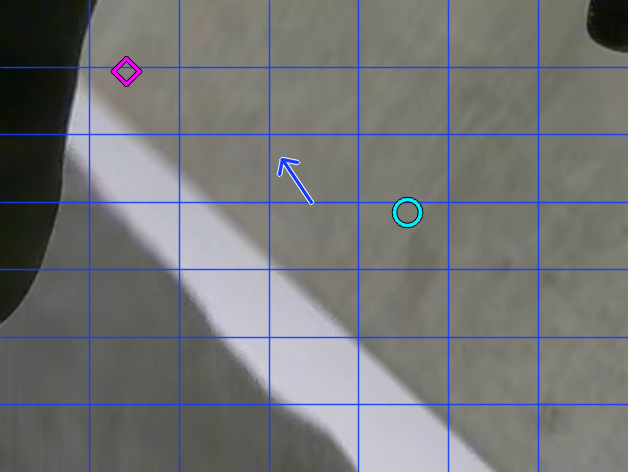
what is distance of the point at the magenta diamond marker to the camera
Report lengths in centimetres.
90.3 centimetres
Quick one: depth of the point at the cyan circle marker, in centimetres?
72.5 centimetres
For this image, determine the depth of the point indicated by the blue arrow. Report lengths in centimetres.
79.6 centimetres
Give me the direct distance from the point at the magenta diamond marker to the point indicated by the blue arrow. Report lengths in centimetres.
23.7 centimetres
